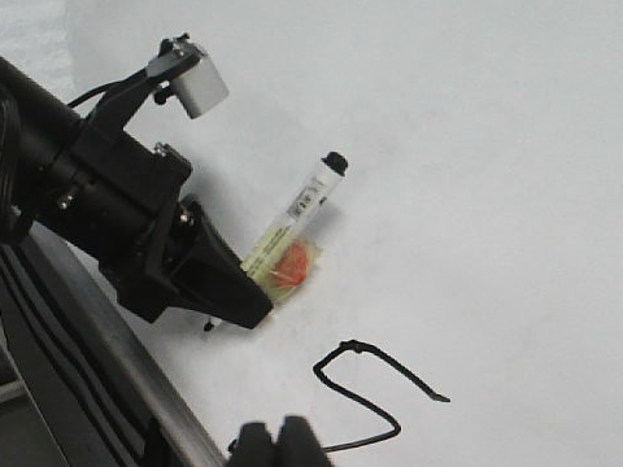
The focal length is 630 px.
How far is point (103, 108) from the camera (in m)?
0.29
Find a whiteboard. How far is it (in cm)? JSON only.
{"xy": [504, 227], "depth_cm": 32.5}
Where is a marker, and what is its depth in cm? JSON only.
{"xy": [329, 173], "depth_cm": 36.0}
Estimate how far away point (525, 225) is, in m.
0.32
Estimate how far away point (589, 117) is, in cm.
31.8
